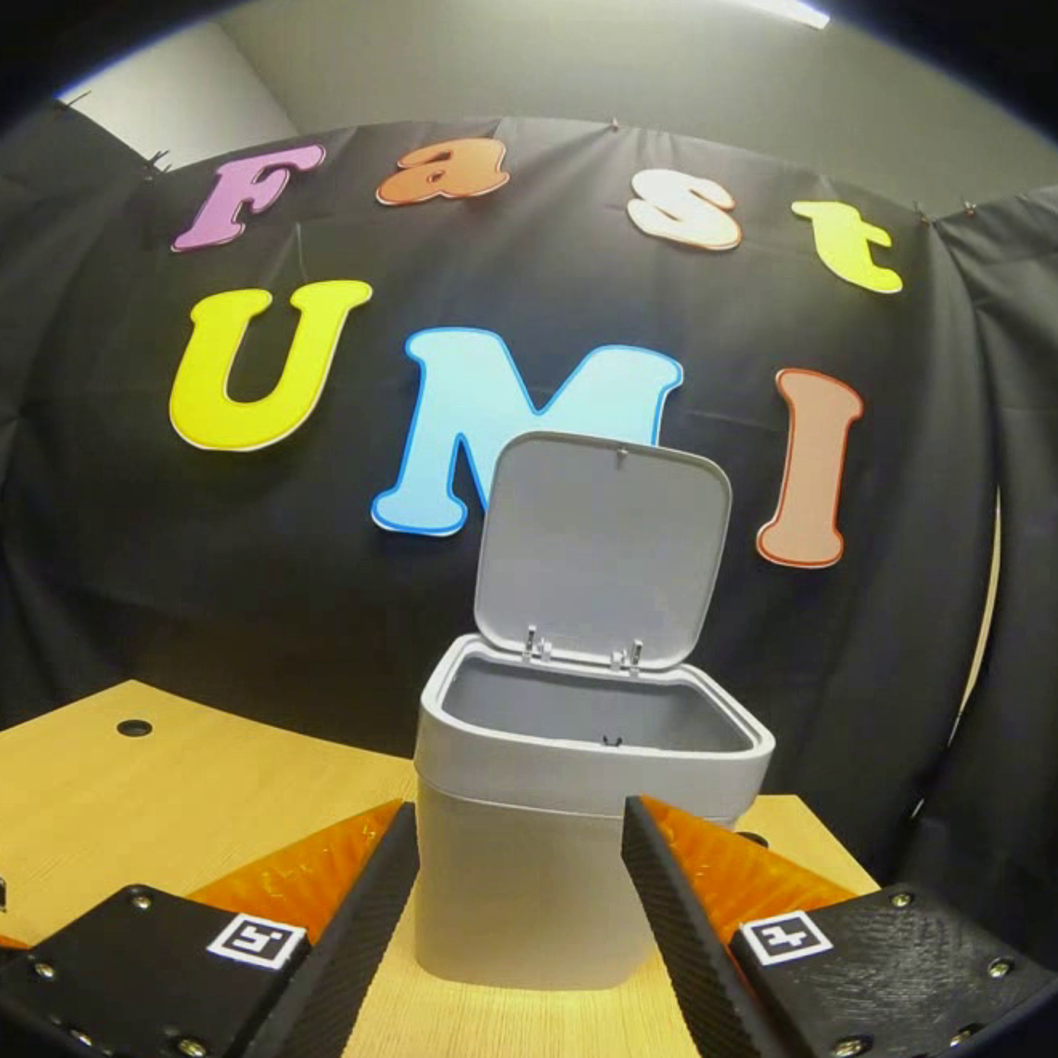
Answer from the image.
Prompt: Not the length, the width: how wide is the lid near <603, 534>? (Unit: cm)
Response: Approximately 18.5 cm

